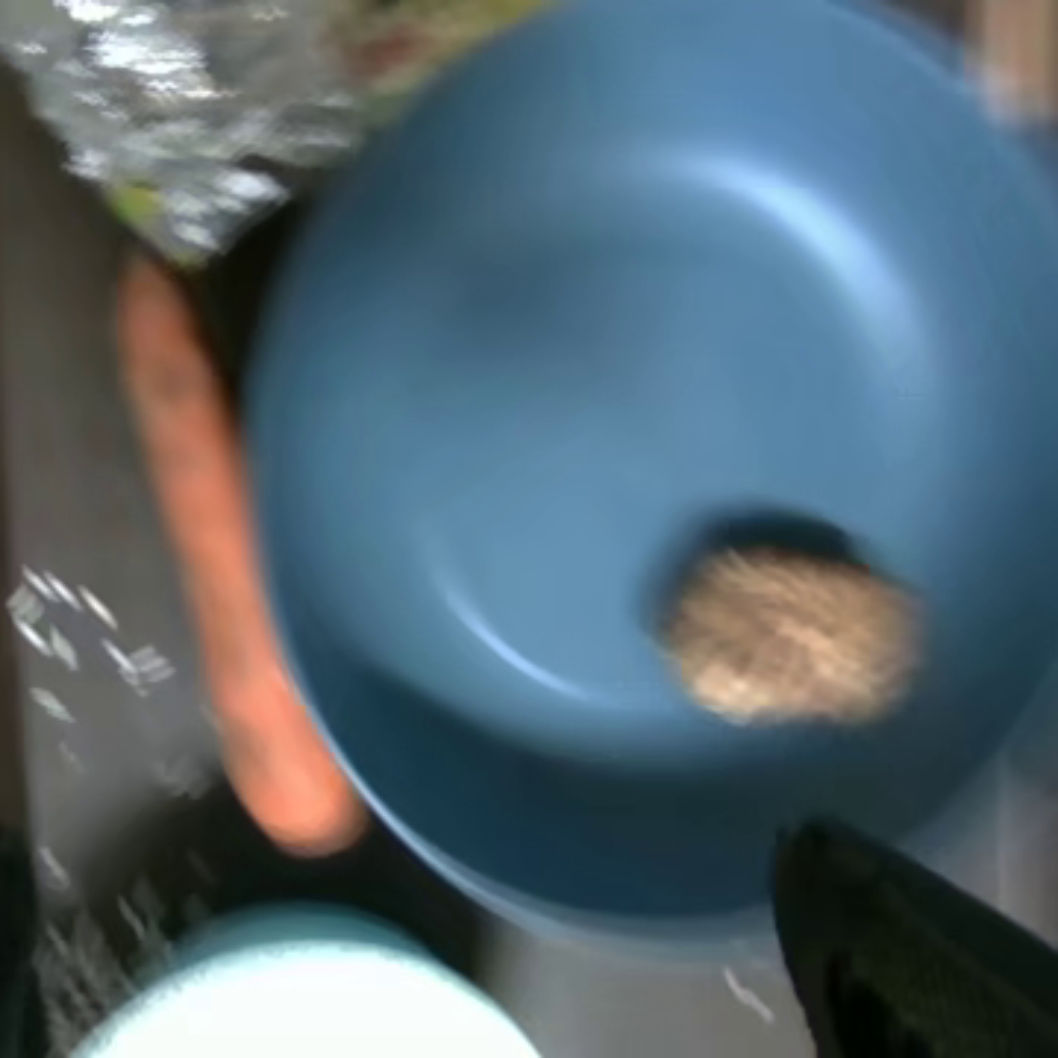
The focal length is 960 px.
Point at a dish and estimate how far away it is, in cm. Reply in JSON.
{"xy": [695, 442], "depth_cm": 24.4}
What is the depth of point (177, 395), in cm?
21.1
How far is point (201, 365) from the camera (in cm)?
21.2
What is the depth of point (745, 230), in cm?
23.9
